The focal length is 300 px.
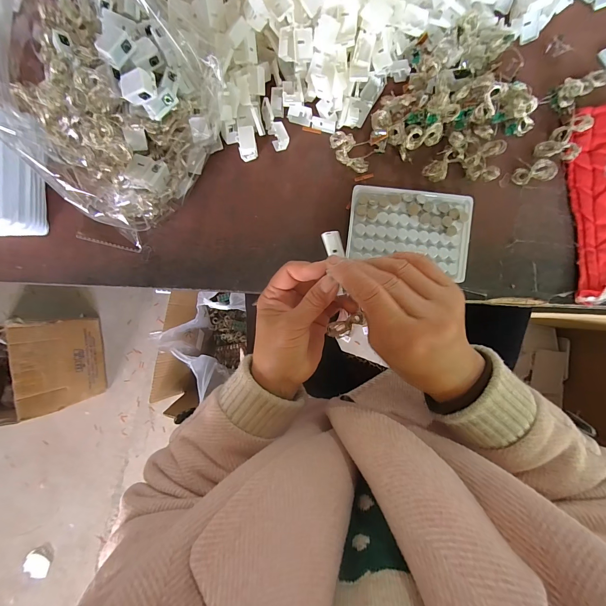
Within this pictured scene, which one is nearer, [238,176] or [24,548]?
[238,176]

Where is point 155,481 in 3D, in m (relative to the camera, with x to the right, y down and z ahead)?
(-0.149, 0.180, 0.299)

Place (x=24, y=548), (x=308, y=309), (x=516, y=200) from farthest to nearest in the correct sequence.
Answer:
(x=24, y=548), (x=516, y=200), (x=308, y=309)

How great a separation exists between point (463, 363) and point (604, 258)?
0.24 metres

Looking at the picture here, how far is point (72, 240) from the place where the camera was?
35.1 centimetres

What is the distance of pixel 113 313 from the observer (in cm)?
108.3

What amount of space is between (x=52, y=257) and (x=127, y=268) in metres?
0.09

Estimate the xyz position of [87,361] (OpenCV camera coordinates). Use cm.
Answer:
(-72.0, 19.5, 99.1)

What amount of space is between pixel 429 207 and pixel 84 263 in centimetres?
40.0

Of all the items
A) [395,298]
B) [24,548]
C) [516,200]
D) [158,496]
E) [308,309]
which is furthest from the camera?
[24,548]

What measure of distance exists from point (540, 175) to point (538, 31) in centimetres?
16.5

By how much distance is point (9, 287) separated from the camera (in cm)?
112.1

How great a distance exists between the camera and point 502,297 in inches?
13.01

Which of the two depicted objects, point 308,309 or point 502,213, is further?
point 502,213

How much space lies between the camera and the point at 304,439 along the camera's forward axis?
27.9cm

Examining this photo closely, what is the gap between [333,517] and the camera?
19.8 cm

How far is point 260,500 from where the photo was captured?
8.51 inches

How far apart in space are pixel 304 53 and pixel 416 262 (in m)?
0.26

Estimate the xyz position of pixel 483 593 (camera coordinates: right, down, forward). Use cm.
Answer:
(8.5, 13.7, 14.0)

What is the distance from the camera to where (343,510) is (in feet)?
0.69

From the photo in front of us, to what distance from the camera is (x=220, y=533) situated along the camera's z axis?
7.75 inches

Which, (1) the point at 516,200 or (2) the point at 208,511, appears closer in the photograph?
(2) the point at 208,511

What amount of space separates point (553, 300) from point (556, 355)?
0.82 meters
